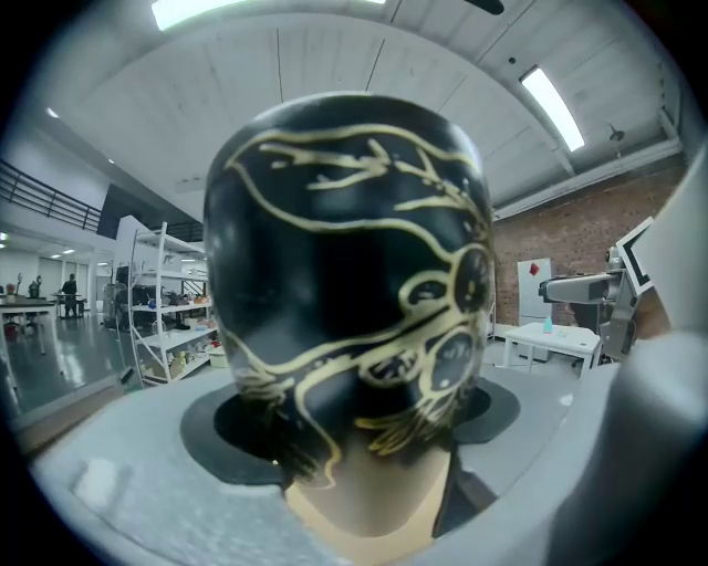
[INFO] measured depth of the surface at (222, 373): 1.742 m
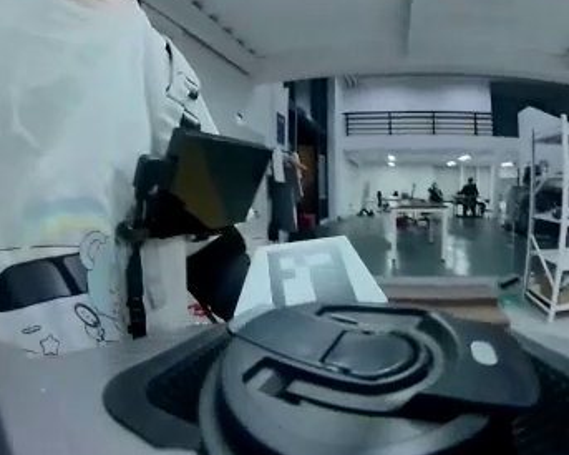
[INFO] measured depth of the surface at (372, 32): 1.937 m
